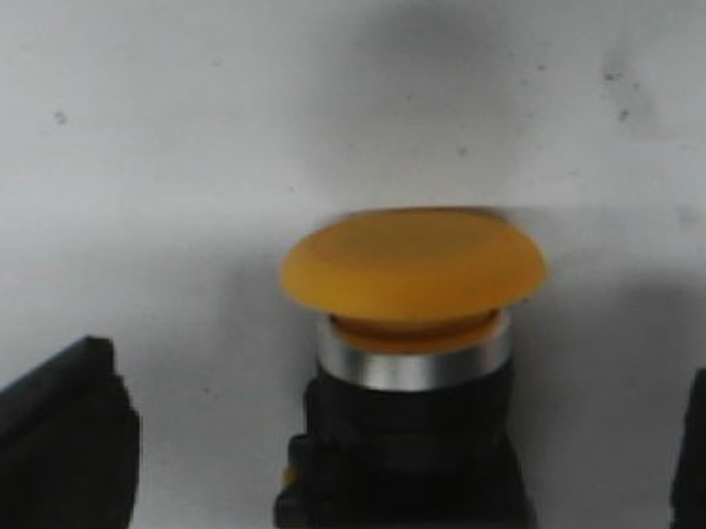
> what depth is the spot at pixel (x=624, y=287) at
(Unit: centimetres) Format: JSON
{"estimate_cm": 15.3}
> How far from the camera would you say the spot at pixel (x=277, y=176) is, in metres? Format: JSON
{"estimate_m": 0.152}
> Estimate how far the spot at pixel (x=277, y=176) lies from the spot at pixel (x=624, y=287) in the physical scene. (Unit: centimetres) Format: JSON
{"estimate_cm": 6.1}
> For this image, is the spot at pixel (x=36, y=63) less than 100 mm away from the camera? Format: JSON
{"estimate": false}
